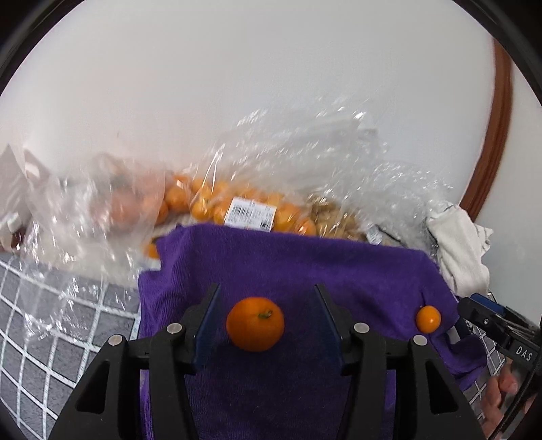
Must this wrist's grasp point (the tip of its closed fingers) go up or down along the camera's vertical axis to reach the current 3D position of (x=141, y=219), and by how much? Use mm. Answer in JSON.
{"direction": "up", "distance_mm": 51}

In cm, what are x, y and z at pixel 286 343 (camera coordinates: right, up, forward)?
(1.6, -8.9, 15.4)

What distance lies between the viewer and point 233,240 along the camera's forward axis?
20.2 cm

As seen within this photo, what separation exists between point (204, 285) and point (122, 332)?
85 millimetres

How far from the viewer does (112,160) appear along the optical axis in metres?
0.198

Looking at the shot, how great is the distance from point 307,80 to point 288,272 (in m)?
0.279

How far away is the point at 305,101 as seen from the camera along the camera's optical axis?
10.56 inches

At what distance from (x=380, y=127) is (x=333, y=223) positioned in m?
0.214

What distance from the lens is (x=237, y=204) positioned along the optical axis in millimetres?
257

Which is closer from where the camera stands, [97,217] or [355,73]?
[97,217]

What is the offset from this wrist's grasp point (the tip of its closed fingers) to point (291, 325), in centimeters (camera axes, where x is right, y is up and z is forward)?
(2.1, -4.4, 3.9)

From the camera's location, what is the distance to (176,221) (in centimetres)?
25.5

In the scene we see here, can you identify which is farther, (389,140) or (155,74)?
(389,140)

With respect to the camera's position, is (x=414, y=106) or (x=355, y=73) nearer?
(x=355, y=73)

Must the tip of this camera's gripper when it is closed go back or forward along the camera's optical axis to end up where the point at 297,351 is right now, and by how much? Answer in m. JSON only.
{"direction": "forward", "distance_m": 0.019}

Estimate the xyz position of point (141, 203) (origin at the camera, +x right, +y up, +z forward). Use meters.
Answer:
(-0.143, 0.035, 0.204)

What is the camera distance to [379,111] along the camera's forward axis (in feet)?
0.924

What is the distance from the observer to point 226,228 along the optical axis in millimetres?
203

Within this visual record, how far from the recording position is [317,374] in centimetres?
13.5

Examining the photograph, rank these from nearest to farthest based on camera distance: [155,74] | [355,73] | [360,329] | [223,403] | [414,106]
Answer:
[360,329] → [223,403] → [155,74] → [355,73] → [414,106]

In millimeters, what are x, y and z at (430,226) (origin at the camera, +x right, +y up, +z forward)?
(349, 17, 346)

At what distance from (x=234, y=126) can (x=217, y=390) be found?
0.284 m

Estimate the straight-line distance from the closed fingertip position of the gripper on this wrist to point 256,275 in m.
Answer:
0.071

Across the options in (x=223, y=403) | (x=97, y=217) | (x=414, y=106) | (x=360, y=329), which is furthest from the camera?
(x=414, y=106)

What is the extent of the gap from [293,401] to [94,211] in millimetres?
252

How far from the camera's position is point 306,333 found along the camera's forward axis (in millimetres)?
165

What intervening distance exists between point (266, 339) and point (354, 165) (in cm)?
28.7
